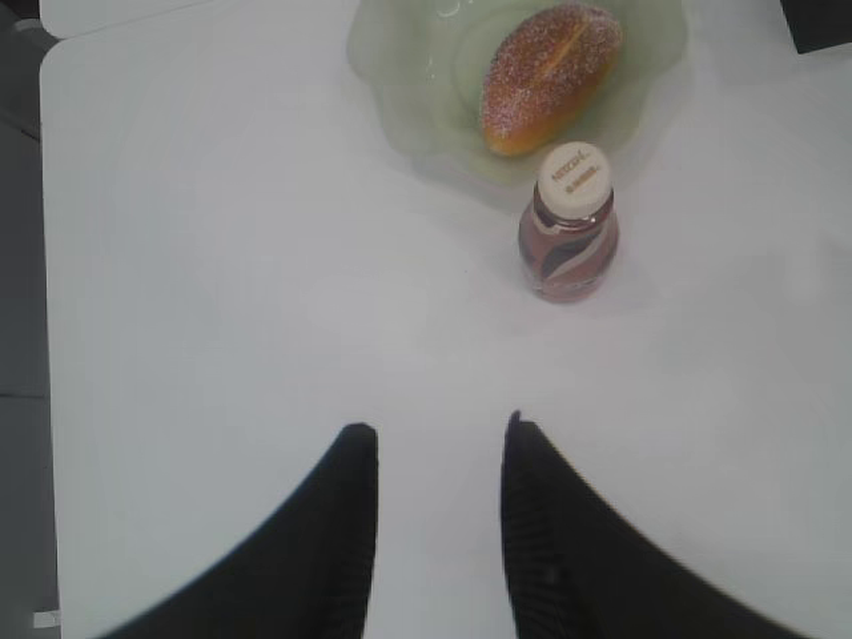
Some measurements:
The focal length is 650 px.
Question: Relative to where the hand is now, is the bread at (554, 60) left or right?
Answer: right

Question: wrist view, how much up or down to line the jaws with the bread at (554, 60)?
Answer: up by 6.3 centimetres

Question: How far must I push the gripper forward so the fingertips line up with the bread at (554, 60)?
Answer: around 33.2 centimetres

